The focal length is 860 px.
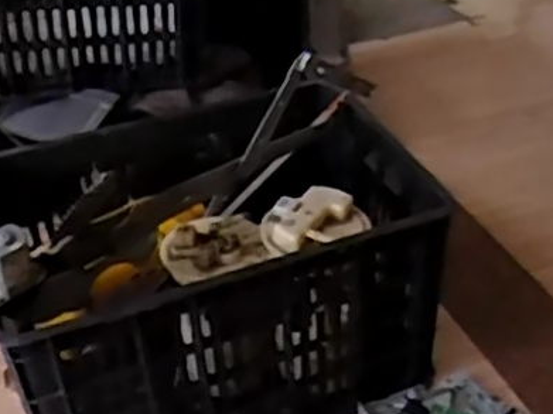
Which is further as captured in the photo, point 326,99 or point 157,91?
point 157,91

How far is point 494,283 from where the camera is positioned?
123.5 cm

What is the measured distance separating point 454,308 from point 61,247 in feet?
1.883

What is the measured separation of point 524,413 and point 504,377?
0.057 metres

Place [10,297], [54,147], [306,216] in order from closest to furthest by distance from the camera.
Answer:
1. [10,297]
2. [306,216]
3. [54,147]

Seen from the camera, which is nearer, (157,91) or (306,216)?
(306,216)

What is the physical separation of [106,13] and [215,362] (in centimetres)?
52.2

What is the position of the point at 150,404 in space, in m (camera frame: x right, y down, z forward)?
(-0.131, 0.206, 0.900)

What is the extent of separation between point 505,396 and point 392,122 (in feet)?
2.691

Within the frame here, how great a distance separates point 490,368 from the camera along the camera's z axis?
1.119 meters

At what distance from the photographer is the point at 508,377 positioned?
3.640ft

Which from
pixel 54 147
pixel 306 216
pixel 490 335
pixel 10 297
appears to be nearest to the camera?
pixel 10 297

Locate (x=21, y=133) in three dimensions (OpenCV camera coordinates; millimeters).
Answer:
(-363, -105, 1251)

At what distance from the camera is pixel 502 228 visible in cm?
143.6

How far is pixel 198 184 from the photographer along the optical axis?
37.18 inches

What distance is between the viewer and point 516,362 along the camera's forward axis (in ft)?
3.691

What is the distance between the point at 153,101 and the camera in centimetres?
123.0

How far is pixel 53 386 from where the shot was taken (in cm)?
83.7

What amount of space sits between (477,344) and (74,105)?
63.8cm

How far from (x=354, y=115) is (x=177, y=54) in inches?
12.25

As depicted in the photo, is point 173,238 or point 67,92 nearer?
point 173,238

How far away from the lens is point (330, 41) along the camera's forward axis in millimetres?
1567

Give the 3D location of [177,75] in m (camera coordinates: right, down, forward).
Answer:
(-0.144, -0.192, 1.262)
